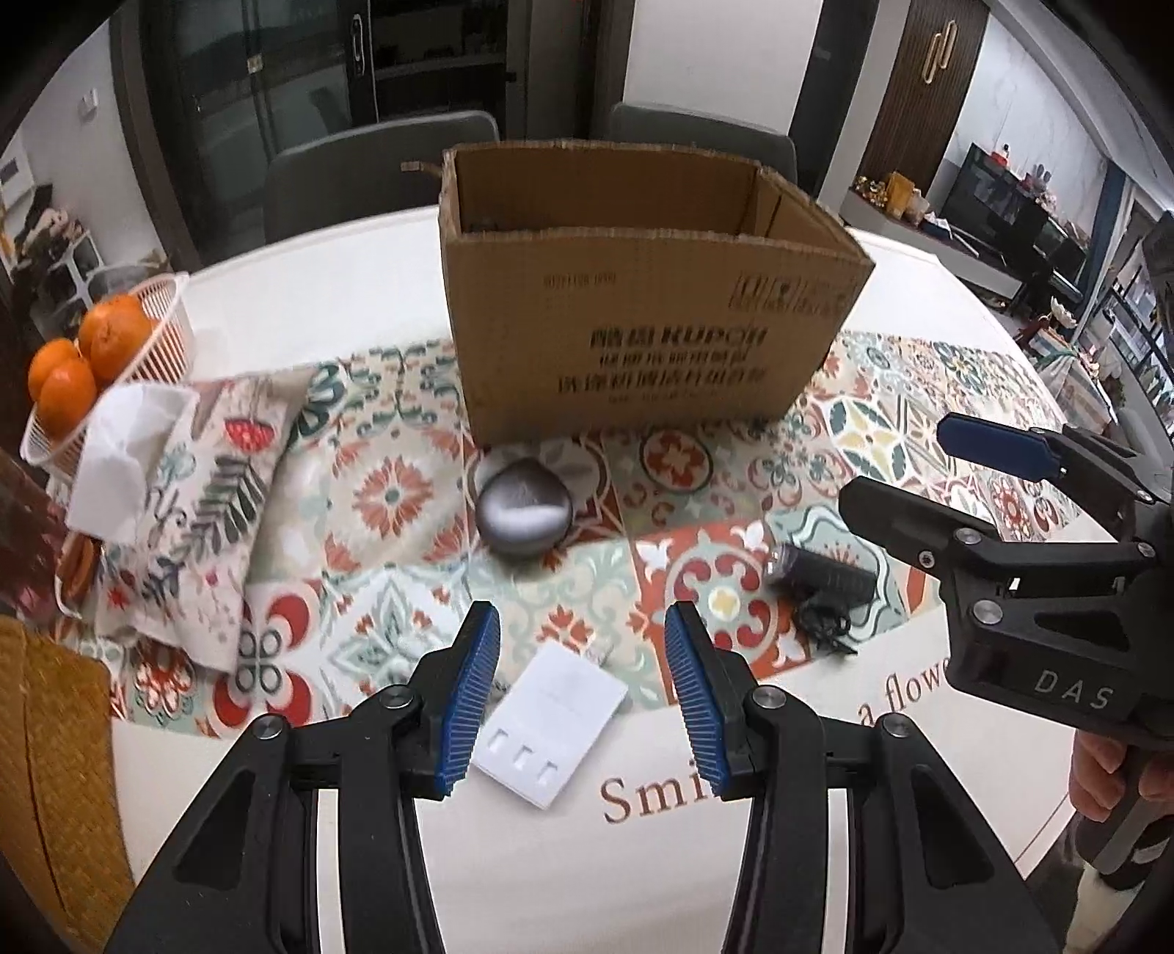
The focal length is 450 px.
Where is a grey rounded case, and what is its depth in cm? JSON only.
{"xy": [523, 507], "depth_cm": 23.6}
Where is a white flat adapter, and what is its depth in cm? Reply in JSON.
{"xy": [551, 726], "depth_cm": 19.1}
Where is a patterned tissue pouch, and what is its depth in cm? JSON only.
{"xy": [197, 483], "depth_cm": 19.1}
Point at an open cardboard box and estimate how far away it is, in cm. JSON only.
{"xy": [646, 323], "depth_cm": 21.1}
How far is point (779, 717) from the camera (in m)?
0.068
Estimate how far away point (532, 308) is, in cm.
19.1
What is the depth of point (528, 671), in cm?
20.3
